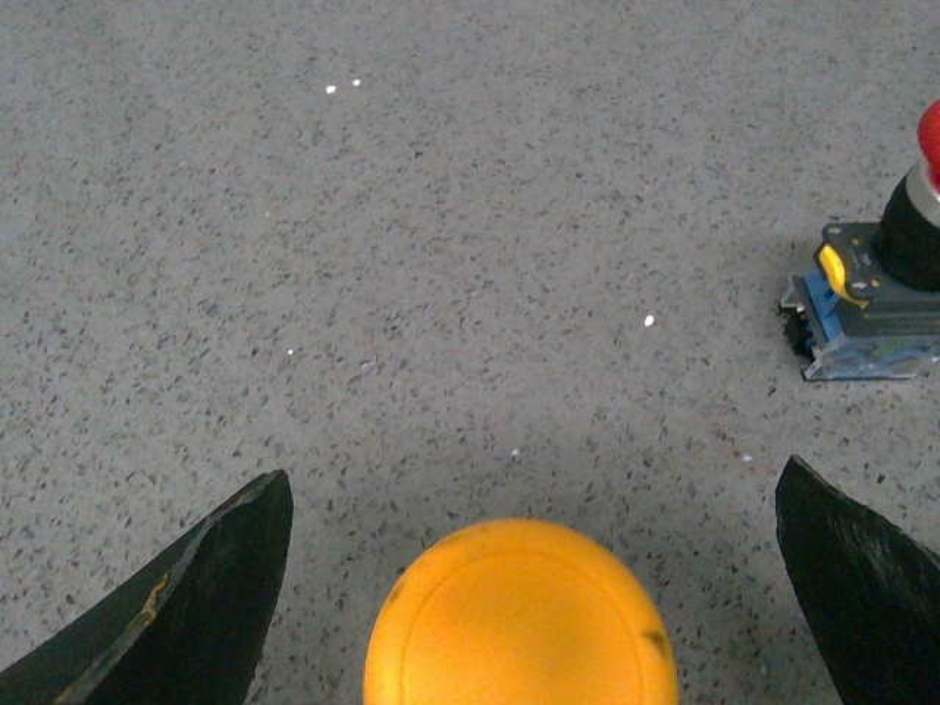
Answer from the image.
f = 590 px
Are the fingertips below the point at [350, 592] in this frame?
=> No.
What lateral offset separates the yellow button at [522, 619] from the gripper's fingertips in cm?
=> From here, 0.4 centimetres to the left.
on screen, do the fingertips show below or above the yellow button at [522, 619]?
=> In the 2D image, the fingertips are above the yellow button at [522, 619].
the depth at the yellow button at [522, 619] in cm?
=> Roughly 7.4 centimetres from the viewpoint.
